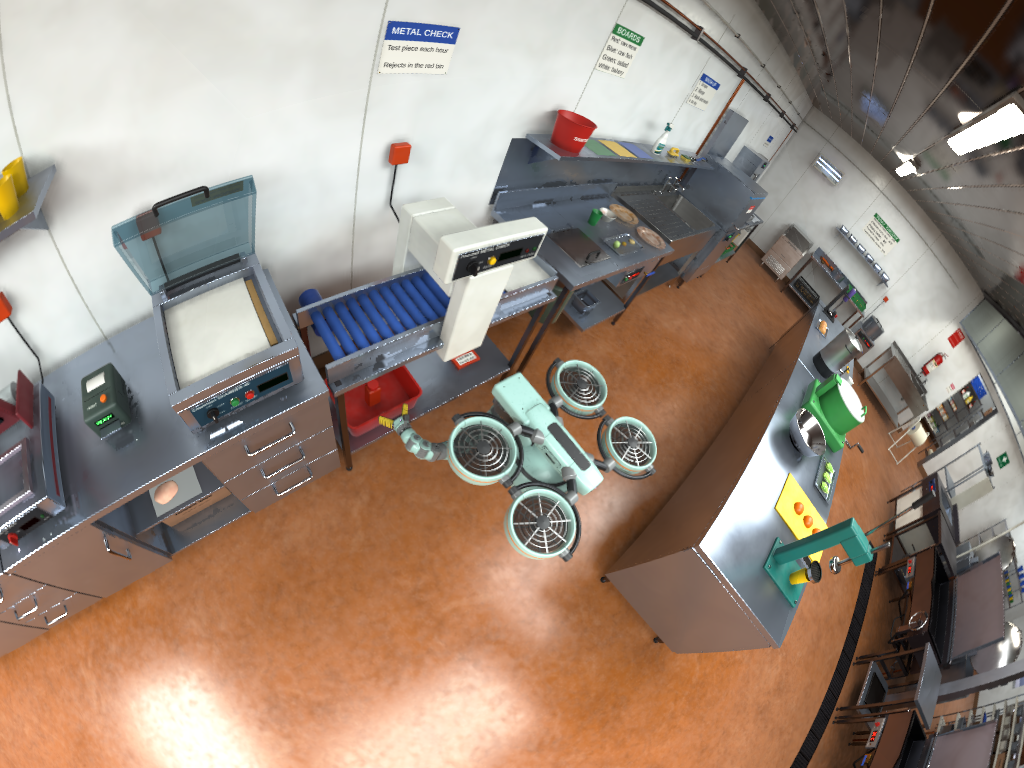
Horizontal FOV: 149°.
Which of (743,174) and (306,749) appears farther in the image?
(743,174)

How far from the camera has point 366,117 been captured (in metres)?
1.151

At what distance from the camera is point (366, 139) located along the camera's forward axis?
1.235 metres

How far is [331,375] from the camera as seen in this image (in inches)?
48.09

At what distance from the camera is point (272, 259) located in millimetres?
1375

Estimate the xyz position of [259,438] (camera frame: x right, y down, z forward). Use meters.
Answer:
(-0.839, 0.181, 1.111)

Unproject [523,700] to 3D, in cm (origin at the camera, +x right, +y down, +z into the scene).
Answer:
(5.7, 156.9, 150.6)

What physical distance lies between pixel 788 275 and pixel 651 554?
651.4 cm

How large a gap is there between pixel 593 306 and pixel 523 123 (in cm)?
147.2

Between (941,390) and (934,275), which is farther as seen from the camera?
(941,390)

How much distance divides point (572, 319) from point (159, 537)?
2.821 meters

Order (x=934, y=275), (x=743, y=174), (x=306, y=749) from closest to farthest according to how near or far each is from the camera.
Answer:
(x=306, y=749), (x=743, y=174), (x=934, y=275)

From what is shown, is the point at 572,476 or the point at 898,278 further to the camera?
the point at 898,278

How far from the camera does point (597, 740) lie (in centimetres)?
144.1

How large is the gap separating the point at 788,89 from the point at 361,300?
5.370 m

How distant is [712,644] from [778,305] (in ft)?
17.531

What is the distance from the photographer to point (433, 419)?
2.238 metres

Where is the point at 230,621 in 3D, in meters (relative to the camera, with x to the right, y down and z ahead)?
(-1.324, 1.117, 1.271)

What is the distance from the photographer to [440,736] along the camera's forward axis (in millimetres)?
1295

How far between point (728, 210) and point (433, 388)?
3241 mm

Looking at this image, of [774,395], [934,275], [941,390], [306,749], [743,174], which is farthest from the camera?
[941,390]

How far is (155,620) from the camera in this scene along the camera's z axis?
108.7 cm

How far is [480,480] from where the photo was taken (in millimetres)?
1245
